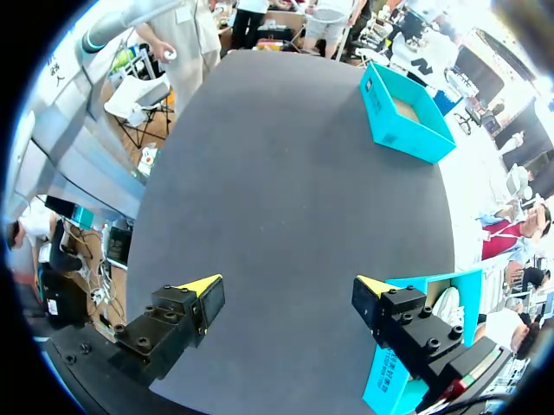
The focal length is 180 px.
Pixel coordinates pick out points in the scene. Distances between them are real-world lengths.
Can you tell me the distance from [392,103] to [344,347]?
0.64m

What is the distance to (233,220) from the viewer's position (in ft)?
1.27

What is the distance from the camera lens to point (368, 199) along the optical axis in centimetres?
43.9

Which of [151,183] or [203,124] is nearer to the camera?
[151,183]

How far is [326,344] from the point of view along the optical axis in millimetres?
322

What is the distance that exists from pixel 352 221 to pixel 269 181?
0.22m

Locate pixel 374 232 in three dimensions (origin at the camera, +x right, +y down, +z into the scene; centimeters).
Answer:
(20.9, 4.8, 41.3)

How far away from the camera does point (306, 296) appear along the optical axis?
0.35m

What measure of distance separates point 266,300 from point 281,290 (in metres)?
0.04

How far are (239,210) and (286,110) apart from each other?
1.146 feet

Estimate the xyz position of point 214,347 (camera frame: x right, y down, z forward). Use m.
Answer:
(-0.165, 0.298, 0.293)

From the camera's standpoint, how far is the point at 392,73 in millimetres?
510

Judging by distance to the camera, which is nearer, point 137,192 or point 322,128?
point 322,128

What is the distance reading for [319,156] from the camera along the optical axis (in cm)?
46.2

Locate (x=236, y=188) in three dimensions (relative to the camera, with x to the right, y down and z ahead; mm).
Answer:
(-123, -57, 410)

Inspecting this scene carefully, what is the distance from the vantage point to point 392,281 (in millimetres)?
357

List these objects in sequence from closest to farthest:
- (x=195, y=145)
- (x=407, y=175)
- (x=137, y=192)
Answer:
(x=195, y=145), (x=407, y=175), (x=137, y=192)

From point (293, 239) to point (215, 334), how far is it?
277 millimetres

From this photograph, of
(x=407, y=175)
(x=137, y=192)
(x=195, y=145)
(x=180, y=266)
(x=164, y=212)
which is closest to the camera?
(x=180, y=266)

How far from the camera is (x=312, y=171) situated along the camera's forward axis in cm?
44.4

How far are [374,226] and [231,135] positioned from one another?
0.45 metres

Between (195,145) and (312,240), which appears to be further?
(195,145)

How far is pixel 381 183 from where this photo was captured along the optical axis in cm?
45.9
